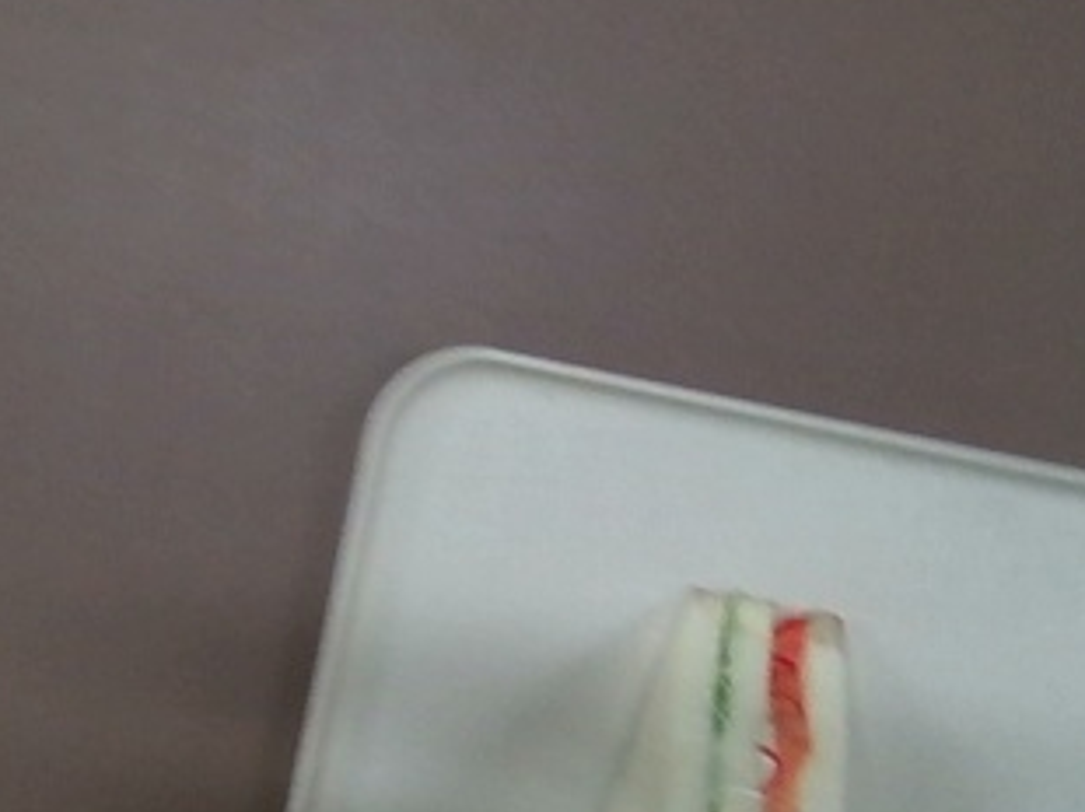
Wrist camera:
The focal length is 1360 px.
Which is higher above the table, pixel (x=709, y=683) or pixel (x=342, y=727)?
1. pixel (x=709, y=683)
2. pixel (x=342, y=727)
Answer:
1
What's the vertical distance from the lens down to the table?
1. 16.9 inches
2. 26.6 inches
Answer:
1
